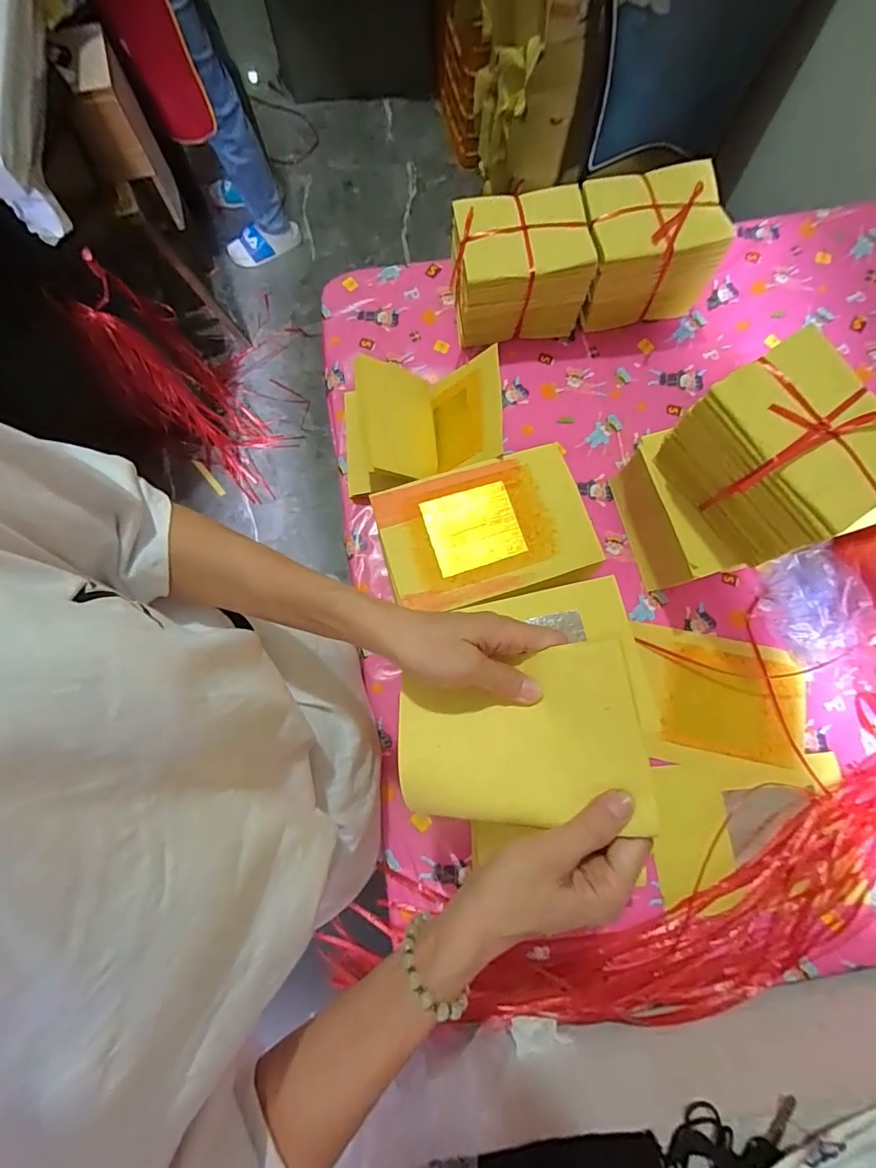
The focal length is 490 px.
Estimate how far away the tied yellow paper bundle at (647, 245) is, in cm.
66.5
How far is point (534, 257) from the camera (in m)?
0.61
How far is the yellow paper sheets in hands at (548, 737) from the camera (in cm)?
32.3
